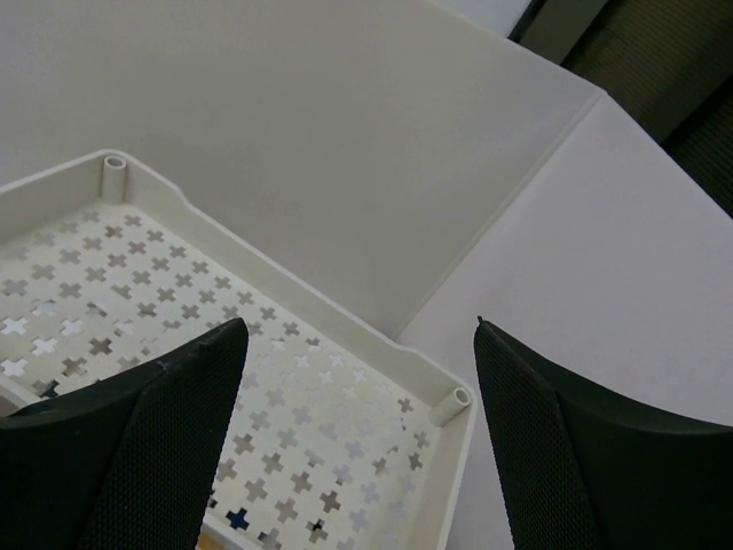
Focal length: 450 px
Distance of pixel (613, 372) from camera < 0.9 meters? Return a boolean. true
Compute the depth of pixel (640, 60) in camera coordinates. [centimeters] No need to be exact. 265
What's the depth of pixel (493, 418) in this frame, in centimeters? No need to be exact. 13
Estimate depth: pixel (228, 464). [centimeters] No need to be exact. 31
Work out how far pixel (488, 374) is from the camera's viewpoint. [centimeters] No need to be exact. 13
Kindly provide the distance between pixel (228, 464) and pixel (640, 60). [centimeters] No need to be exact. 320
